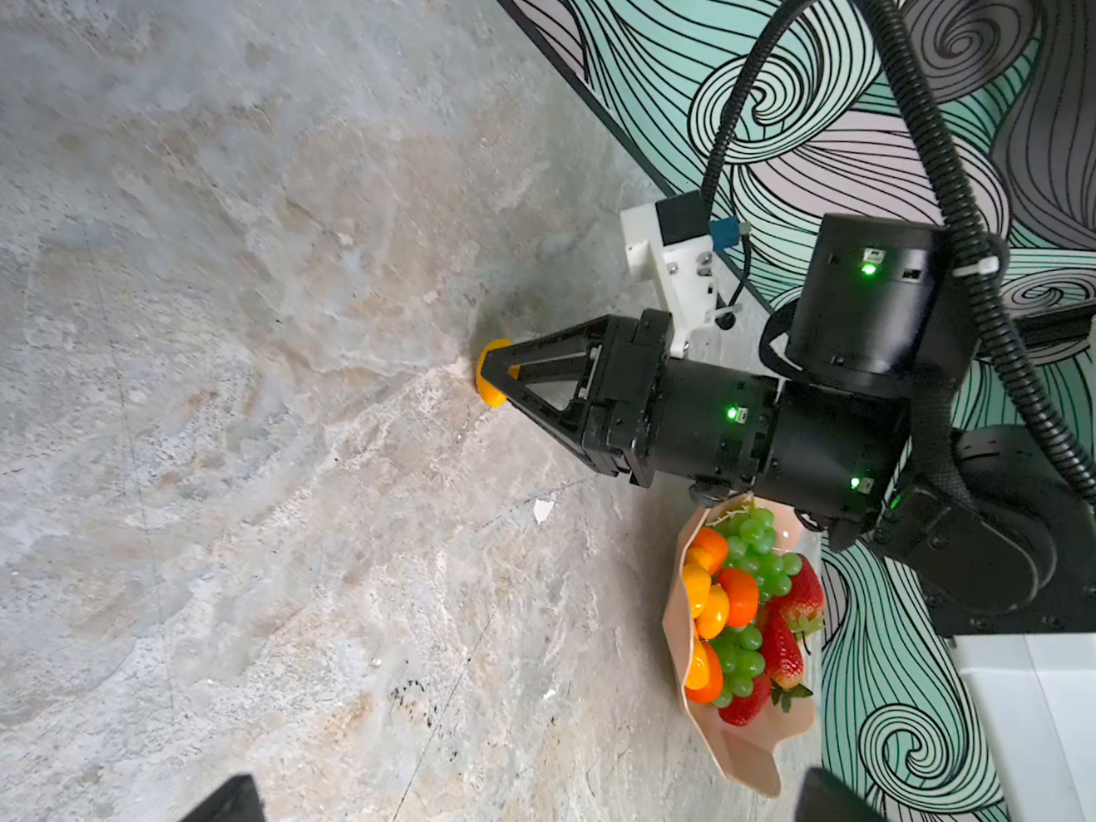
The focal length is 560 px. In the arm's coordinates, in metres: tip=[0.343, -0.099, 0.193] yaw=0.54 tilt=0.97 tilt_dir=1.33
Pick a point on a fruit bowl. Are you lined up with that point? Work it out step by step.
Fruit bowl: pixel (746, 742)
Going straight down, the gripper lands at: (201, 665)
Gap right in the picture ≈ 0.393 m
Gap up in the picture ≈ -0.098 m
Picture right, in the arm's axes = (cos(yaw), sin(yaw)) = (cos(0.54), sin(0.54)) = (0.858, 0.514)
Picture up, in the arm's axes = (-sin(yaw), cos(yaw)) = (-0.514, 0.858)
Move = gap right * picture right + gap up * picture up = 0.393 * (0.858, 0.514) + (-0.098) * (-0.514, 0.858) = (0.388, 0.118) m
Goal = tip + move = (0.343, -0.099) + (0.388, 0.118) = (0.731, 0.019) m
Length of the move = sqrt(0.388^2 + 0.118^2) = 0.406 m
Lined up (within 0.02 m)? 0.406 >= 0.02, so no
